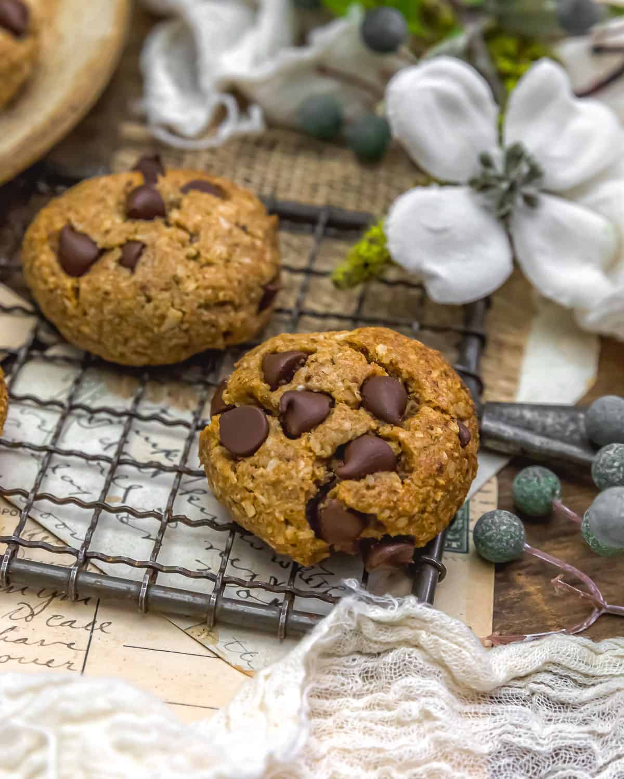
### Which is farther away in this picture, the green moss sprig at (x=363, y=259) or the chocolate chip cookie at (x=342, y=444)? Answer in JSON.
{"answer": "green moss sprig"}

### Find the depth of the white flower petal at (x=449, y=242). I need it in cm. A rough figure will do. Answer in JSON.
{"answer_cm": 30}

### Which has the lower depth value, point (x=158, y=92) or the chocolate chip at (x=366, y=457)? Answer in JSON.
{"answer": "chocolate chip at (x=366, y=457)"}

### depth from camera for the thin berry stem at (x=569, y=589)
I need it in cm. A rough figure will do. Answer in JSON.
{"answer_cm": 27}

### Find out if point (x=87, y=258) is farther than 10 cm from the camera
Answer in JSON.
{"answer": true}

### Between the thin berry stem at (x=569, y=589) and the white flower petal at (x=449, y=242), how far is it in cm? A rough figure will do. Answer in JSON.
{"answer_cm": 9}

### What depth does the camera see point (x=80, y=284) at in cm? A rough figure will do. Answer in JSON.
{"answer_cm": 29}

